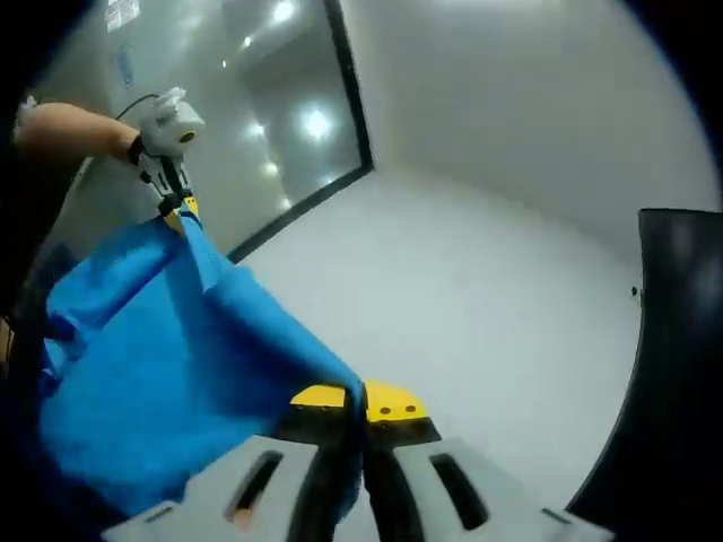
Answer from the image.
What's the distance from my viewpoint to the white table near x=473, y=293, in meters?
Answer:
0.749 m
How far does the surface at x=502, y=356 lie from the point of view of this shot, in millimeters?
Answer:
584 mm
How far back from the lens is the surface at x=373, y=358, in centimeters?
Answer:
66.9 cm
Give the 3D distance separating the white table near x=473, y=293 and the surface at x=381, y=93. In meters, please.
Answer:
1.163 m
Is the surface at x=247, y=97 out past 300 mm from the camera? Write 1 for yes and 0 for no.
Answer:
1
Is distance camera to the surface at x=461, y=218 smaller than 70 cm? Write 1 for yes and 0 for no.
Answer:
0
